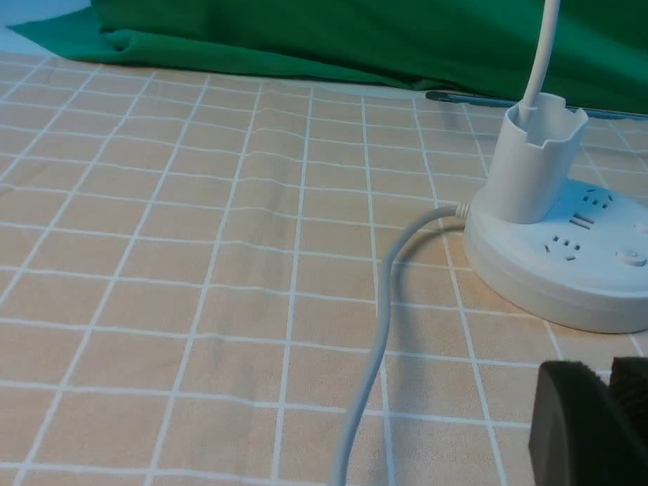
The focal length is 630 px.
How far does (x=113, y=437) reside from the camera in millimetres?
275

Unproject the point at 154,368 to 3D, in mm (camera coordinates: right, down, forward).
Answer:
(-80, 60, 306)

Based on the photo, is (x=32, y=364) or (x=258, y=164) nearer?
(x=32, y=364)

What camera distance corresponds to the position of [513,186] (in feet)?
1.204

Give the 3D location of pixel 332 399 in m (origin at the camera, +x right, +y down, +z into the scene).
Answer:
(0.004, 0.074, 0.300)

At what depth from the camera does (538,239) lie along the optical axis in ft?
1.195

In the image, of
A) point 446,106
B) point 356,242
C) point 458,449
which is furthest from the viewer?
point 446,106

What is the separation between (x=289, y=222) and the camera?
0.410 m

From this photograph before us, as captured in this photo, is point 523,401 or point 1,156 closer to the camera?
point 523,401

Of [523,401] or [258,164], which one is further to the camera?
[258,164]

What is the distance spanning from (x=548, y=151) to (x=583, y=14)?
27.3 cm

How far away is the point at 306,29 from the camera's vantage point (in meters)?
0.580

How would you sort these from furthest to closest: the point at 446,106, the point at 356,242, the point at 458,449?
the point at 446,106
the point at 356,242
the point at 458,449

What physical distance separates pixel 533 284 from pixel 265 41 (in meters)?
0.362

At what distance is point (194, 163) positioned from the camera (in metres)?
0.458

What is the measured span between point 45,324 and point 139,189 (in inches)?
5.03

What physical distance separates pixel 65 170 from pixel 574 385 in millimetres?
403

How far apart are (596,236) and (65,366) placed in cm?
29.6

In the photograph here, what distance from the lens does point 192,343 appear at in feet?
1.054

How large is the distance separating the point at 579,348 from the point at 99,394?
0.244 metres

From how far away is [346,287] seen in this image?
364 millimetres

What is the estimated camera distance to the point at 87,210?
403 millimetres

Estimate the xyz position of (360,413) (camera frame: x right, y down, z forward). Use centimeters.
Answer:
(1.6, 7.7, 28.8)
